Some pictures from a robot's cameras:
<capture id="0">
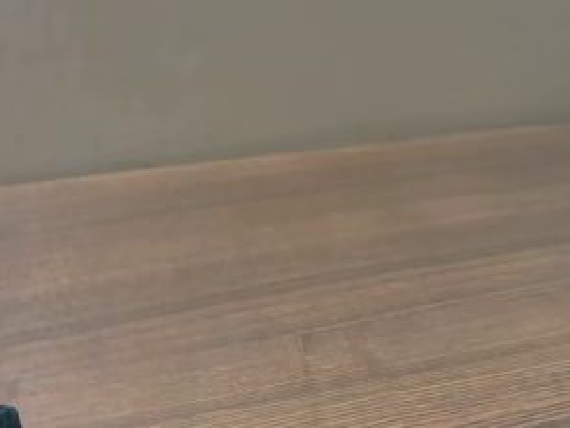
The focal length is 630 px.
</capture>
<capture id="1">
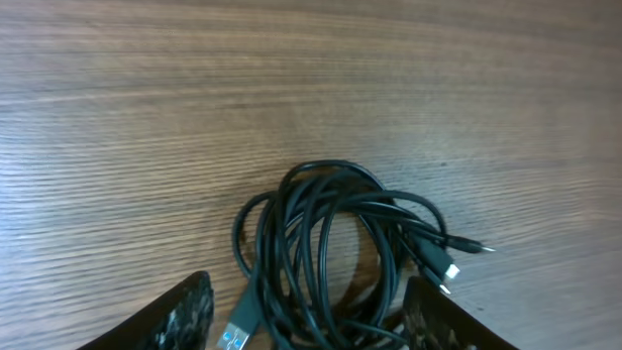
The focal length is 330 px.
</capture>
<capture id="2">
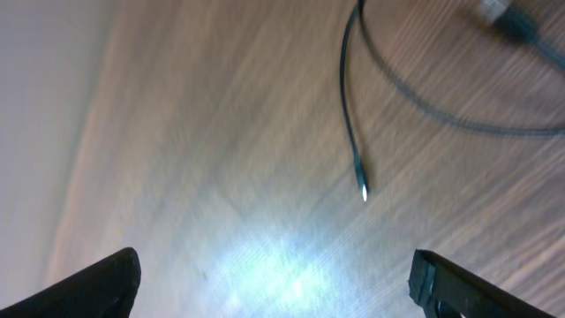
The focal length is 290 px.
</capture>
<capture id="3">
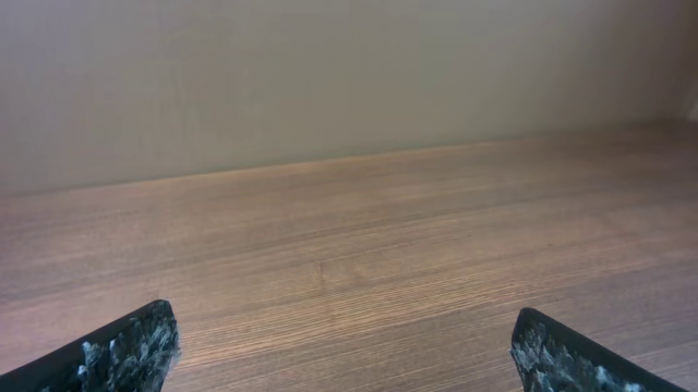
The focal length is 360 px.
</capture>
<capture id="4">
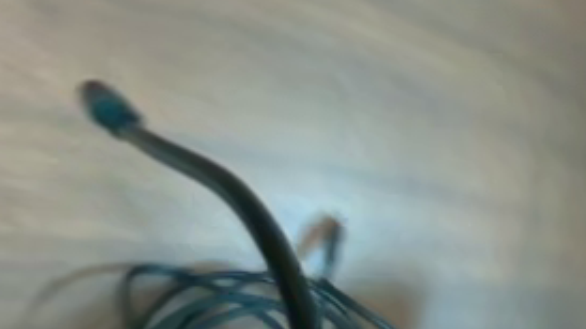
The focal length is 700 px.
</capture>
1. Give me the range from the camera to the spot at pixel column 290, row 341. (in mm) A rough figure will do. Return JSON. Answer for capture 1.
{"result_mm": 151}
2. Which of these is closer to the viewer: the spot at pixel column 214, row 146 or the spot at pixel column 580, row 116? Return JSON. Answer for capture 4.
{"result": "spot at pixel column 214, row 146"}
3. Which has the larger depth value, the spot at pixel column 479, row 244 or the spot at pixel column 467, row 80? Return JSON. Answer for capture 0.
{"result": "spot at pixel column 467, row 80"}
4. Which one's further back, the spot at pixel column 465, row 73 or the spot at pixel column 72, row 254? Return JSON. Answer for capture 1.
{"result": "spot at pixel column 465, row 73"}
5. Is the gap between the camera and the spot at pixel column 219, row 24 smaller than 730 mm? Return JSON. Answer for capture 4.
{"result": true}
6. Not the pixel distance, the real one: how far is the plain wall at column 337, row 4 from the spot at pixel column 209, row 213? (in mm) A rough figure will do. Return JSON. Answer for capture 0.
{"result_mm": 232}
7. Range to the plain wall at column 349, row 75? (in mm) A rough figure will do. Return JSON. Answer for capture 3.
{"result_mm": 594}
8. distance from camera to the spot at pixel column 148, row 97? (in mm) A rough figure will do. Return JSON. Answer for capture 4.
{"result_mm": 304}
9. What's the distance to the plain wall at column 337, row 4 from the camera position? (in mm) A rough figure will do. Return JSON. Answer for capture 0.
{"result_mm": 590}
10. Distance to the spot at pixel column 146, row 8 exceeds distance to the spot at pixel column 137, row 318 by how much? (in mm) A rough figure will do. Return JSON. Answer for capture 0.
{"result_mm": 151}
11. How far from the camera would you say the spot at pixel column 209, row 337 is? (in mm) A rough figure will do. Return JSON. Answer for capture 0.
{"result_mm": 389}
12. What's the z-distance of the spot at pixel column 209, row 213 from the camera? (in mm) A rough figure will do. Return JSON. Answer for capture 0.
{"result_mm": 531}
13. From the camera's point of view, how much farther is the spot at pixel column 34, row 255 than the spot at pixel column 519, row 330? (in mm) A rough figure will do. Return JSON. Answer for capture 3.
{"result_mm": 307}
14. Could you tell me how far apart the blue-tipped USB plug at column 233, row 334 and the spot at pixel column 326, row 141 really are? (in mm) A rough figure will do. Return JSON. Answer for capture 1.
{"result_mm": 109}
